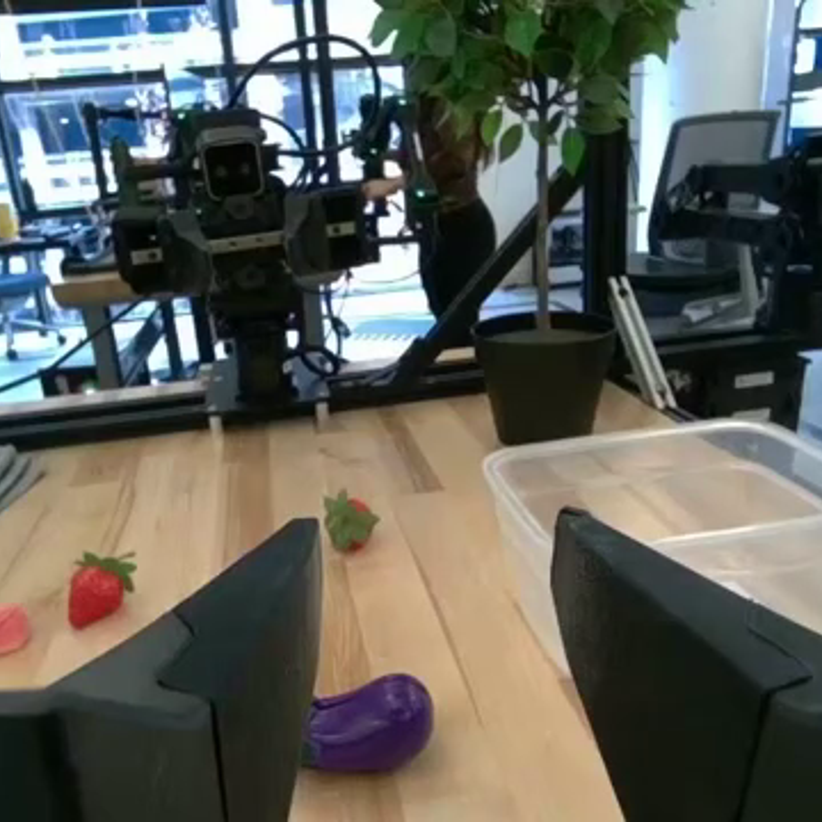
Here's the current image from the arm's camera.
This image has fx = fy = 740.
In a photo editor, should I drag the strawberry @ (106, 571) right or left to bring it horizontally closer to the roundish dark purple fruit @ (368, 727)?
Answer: right
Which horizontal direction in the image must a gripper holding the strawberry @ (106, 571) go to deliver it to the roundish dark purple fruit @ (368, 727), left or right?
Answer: right
